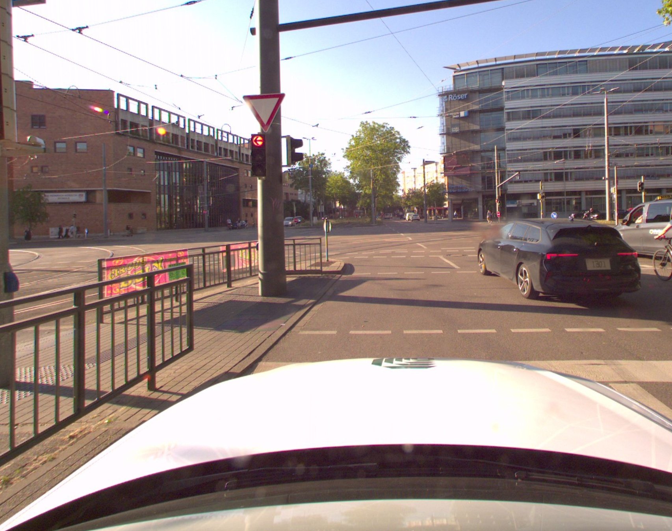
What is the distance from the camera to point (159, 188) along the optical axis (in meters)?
66.4

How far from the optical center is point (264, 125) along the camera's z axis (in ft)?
24.7

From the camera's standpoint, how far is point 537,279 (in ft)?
19.6

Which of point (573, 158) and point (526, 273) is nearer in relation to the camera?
point (526, 273)

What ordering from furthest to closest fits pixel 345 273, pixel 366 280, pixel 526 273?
1. pixel 345 273
2. pixel 366 280
3. pixel 526 273

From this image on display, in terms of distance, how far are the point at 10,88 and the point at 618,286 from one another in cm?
740

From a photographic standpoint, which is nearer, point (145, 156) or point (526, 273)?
point (526, 273)

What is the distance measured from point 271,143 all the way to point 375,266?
5.35m

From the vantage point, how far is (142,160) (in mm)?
62790

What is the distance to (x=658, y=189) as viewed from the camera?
165ft

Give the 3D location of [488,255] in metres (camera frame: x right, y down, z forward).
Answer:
(3.60, -0.20, 8.56)

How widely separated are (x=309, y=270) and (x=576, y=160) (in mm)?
57346

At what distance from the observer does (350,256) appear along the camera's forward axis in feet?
49.6

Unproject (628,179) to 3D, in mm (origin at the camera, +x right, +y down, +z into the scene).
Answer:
(43810, -12281, 49818)

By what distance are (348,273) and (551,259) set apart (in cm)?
580

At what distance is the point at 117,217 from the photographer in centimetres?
5944

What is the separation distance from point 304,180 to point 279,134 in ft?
215

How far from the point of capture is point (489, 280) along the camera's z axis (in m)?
8.34

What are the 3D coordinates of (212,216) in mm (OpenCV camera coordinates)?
(-21919, -9226, 74250)

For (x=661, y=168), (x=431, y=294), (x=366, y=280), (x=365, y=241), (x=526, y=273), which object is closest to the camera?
(x=526, y=273)

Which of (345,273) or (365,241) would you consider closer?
(345,273)

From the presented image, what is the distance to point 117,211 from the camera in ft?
195

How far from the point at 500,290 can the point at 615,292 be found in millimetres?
2200
